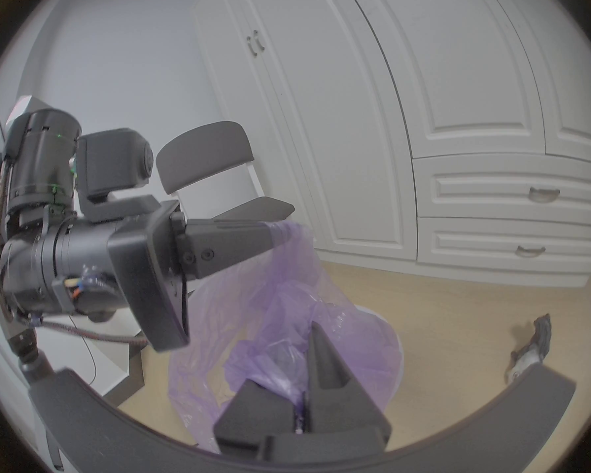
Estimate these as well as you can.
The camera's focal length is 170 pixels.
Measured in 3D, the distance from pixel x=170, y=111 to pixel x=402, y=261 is 54.6 inches.
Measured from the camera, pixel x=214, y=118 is 33.3 inches away.
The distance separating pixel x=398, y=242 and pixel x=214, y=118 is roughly 46.1 inches.
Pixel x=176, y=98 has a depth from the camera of 26.6 inches.
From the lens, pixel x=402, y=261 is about 23.5 inches away.
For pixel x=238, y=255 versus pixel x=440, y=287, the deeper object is pixel x=440, y=287.
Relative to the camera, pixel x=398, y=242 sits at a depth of 22.3 inches.
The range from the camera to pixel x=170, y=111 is 27.2 inches.
